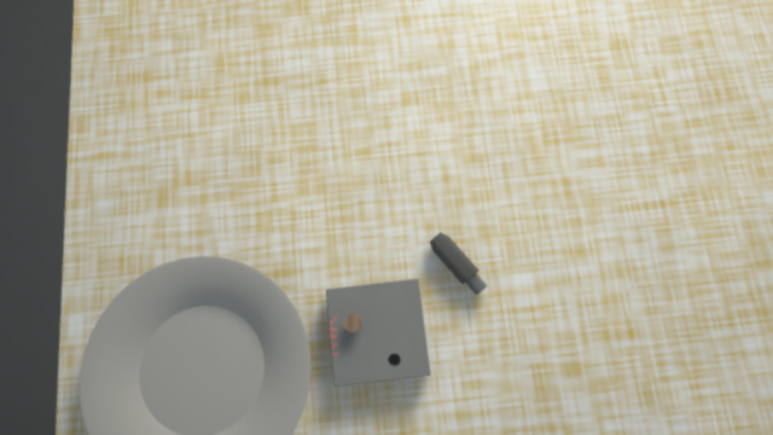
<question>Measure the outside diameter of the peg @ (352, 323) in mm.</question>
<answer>11 millimeters</answer>
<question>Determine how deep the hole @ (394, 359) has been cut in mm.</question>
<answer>13 millimeters</answer>
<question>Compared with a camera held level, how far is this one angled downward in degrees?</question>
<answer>78 deg</answer>
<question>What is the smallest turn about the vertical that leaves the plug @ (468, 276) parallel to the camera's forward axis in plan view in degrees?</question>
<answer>38 deg</answer>
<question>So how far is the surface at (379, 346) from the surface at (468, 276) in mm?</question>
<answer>75 millimeters</answer>
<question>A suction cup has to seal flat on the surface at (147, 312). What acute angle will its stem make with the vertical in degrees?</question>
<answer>22 deg</answer>
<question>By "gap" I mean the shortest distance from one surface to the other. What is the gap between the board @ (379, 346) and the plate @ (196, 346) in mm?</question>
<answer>14 millimeters</answer>
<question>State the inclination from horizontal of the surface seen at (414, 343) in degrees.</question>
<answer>0 deg</answer>
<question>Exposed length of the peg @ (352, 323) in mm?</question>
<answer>7 millimeters</answer>
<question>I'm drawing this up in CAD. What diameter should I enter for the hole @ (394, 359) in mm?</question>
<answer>8 millimeters</answer>
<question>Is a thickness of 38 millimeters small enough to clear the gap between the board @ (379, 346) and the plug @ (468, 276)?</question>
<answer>no</answer>
